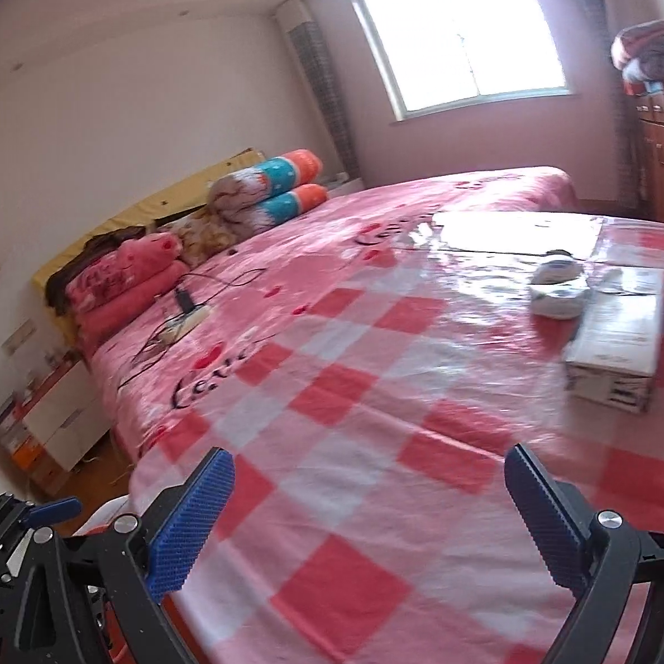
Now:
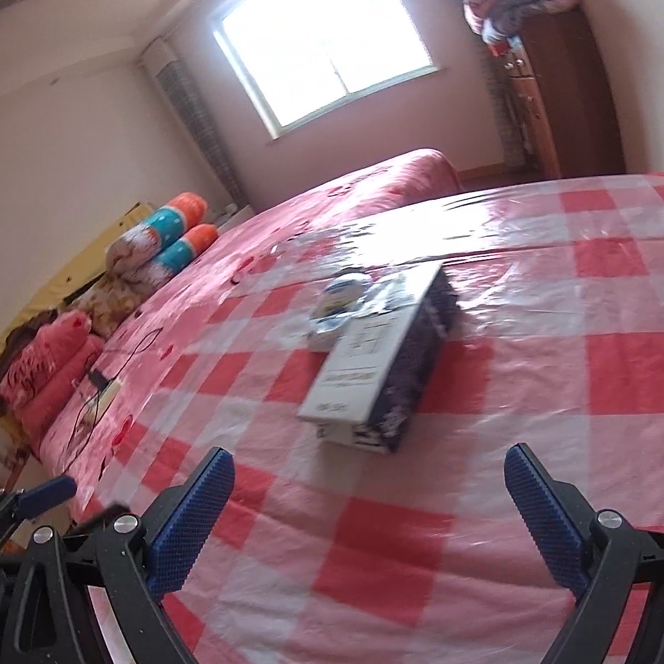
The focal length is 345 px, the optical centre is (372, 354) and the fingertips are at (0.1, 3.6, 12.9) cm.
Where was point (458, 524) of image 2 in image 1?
out of view
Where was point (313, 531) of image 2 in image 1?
[575, 477]
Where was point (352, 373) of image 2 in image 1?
[620, 335]
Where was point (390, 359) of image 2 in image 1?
[655, 331]
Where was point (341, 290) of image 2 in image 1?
[561, 266]
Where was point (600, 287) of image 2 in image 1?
out of view
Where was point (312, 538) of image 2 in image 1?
[576, 483]
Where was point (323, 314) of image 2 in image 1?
[545, 282]
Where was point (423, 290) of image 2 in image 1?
[660, 285]
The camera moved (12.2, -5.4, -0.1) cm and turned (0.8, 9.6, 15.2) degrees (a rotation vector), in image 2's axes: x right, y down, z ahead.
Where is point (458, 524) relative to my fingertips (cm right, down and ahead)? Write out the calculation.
In image 1: out of view, so can't triangulate
Estimated depth ≈ 13.6 cm
Right of the camera ≈ 3.8 cm
Down from the camera ≈ 7.5 cm
From the fingertips = (right, down, depth) - fingertips = (3.8, 7.5, 13.6) - (0.1, 3.6, 12.9) = (3.7, 3.9, 0.7) cm
Between the fingers? no
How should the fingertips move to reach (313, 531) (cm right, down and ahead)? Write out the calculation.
In image 1: (575, 477)
Lens distortion: too large to triangulate
Estimated depth ≈ 16.3 cm
Right of the camera ≈ -3.2 cm
Down from the camera ≈ 9.4 cm
From the fingertips = (right, down, depth) - fingertips = (-3.2, 9.4, 16.3) - (0.1, 3.6, 12.9) = (-3.3, 5.8, 3.4) cm
Between the fingers? no
